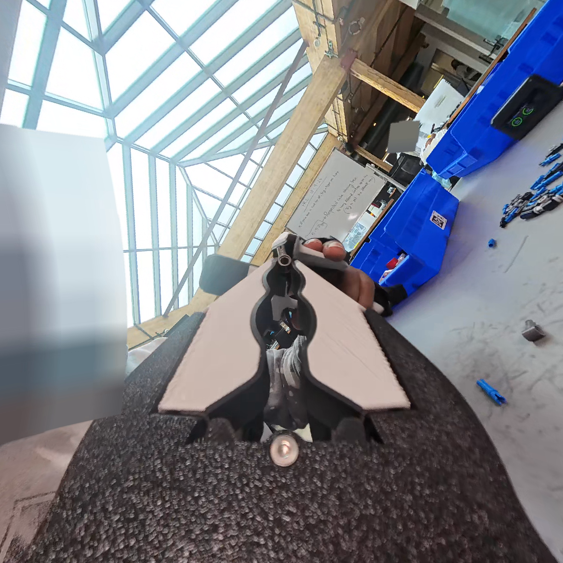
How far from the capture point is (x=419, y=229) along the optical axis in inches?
15.89

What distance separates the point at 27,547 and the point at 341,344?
255 millimetres

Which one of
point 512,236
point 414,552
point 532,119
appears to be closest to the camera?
point 414,552

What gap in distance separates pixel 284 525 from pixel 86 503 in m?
0.037

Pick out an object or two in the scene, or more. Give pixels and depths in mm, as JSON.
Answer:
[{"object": "blue pin", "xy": [491, 393], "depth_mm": 149}]

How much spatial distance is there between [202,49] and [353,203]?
4.276 m

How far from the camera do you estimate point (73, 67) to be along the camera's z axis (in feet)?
11.077

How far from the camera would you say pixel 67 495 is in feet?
0.159

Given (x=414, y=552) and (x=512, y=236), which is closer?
(x=414, y=552)

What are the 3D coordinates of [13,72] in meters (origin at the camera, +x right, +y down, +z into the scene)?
(-2.879, -2.245, 2.866)

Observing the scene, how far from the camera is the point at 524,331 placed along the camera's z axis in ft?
0.511

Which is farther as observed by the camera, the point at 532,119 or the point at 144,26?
the point at 144,26

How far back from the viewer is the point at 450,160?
0.659 metres

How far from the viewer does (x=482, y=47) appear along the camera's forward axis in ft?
15.065

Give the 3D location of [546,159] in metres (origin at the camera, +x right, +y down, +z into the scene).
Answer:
(0.304, -0.139, 0.285)

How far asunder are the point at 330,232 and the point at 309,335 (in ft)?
8.429

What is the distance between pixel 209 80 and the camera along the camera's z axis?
4.947 m

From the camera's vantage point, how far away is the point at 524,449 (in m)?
0.119
